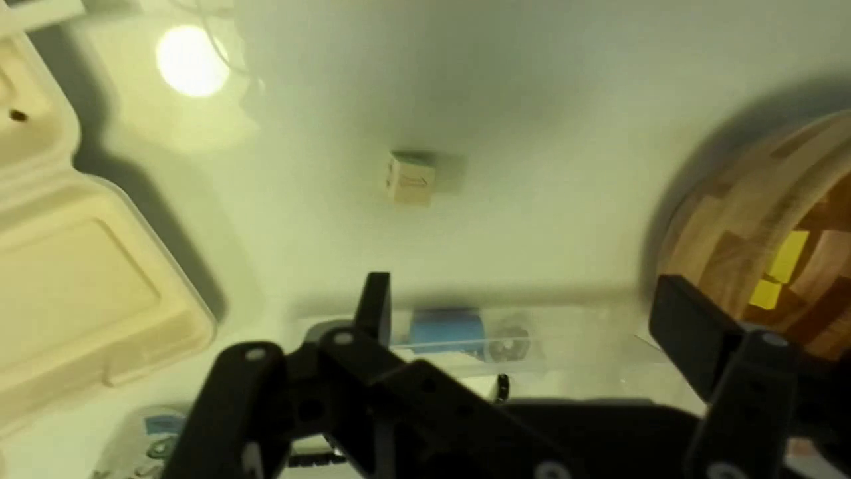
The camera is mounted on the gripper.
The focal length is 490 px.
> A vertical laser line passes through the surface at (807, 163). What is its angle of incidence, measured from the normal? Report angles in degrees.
75
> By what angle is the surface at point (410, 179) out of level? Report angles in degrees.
7
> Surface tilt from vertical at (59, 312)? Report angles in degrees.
90
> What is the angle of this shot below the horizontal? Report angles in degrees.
61
